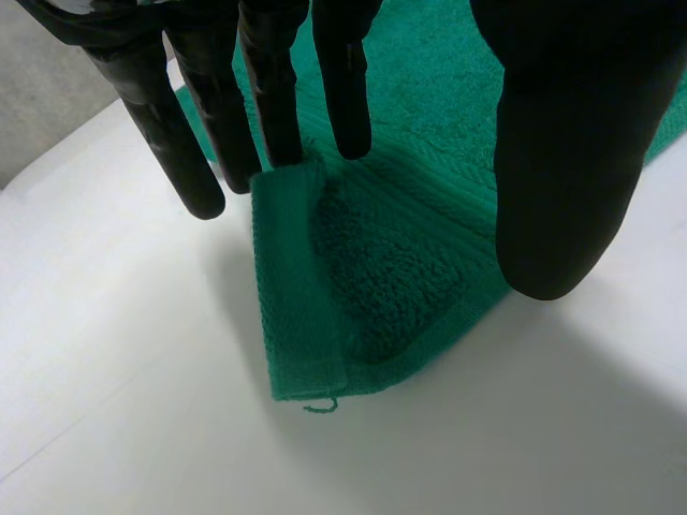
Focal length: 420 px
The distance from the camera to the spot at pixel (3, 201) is 46 centimeters.
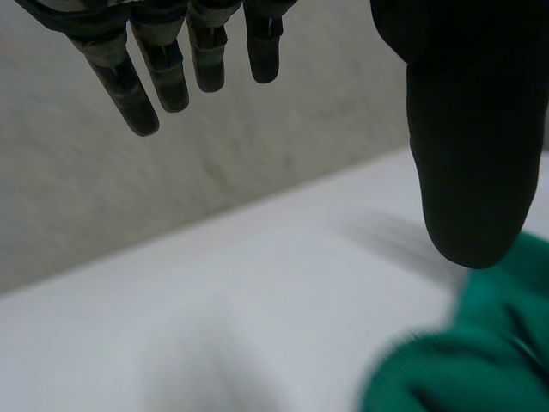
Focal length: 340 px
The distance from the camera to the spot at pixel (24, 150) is 60 centimeters.
